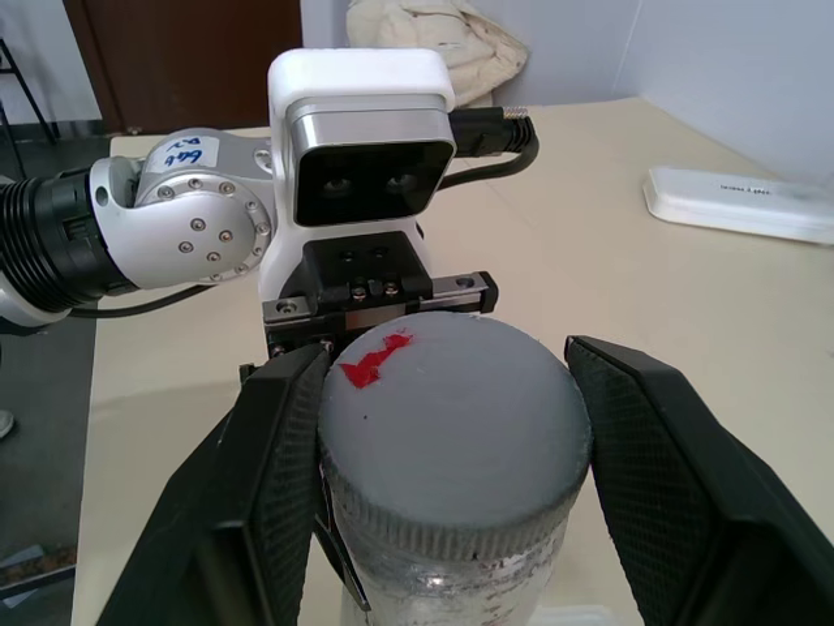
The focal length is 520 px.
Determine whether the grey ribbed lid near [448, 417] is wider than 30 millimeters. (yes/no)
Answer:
Yes.
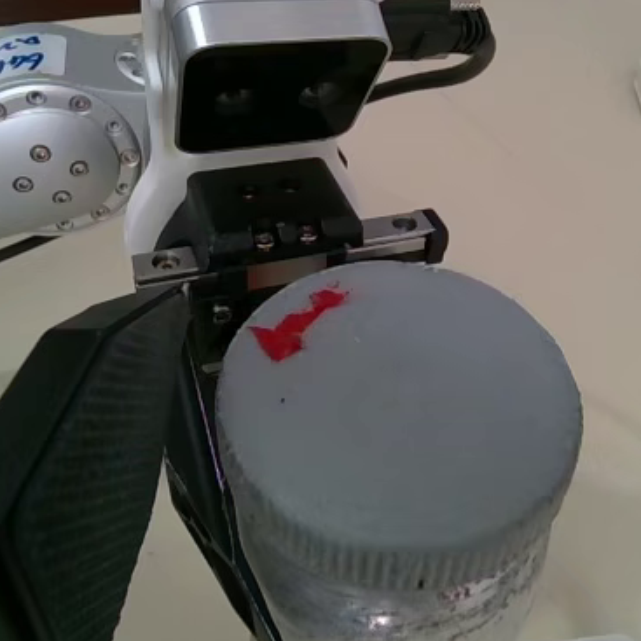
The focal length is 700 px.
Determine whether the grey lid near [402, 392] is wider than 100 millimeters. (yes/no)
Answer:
No.
